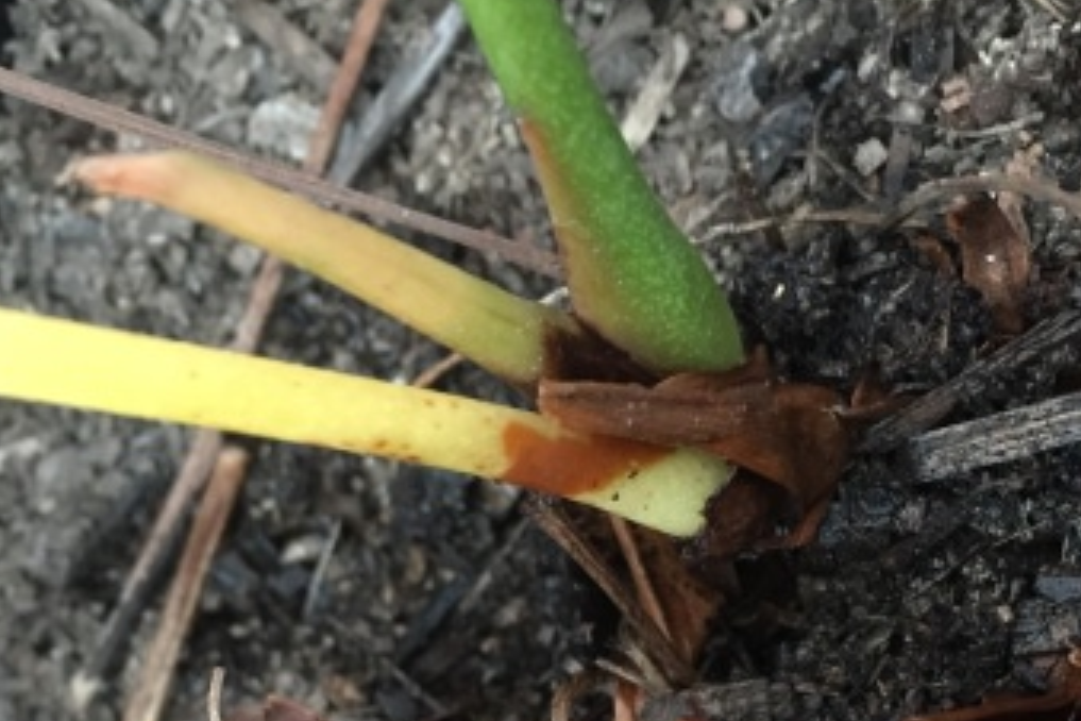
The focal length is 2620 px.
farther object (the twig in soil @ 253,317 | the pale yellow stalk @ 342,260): The twig in soil.
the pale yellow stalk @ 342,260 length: 4 centimeters.
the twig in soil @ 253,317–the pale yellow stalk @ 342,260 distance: 7 centimeters.
